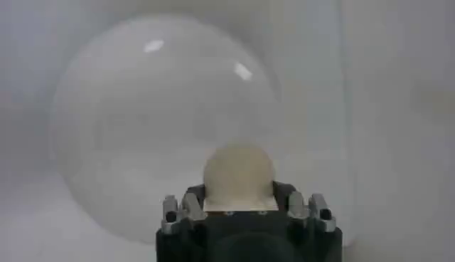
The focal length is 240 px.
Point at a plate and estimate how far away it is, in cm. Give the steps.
Position in the image: (129, 128)
Opposite edges: (67, 181), (247, 50)
Apparent size = sqrt((247 - 67)**2 + (181 - 50)**2) = 223 px
Real size ~ 31.0 cm
Distance = focal length * real size / apparent size = 240 * 31.0 / 223 = 33.4 cm
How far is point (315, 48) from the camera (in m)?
0.427
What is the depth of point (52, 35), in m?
0.285
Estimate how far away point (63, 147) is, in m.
0.288
